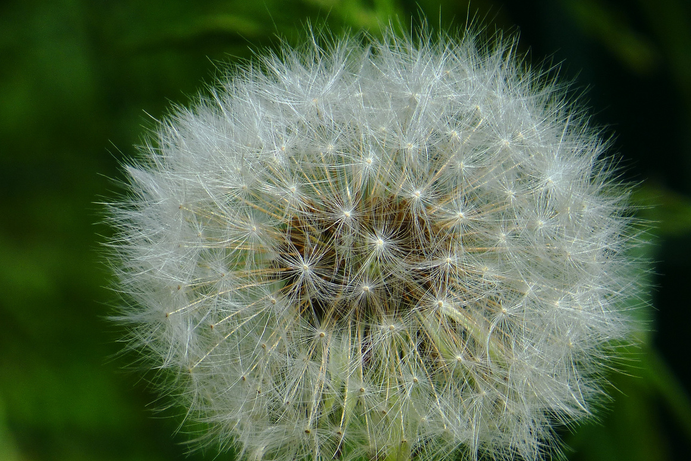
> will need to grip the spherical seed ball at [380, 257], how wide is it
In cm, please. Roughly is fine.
Approx. 4cm
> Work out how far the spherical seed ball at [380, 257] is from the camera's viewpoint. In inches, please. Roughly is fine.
Approx. 3in
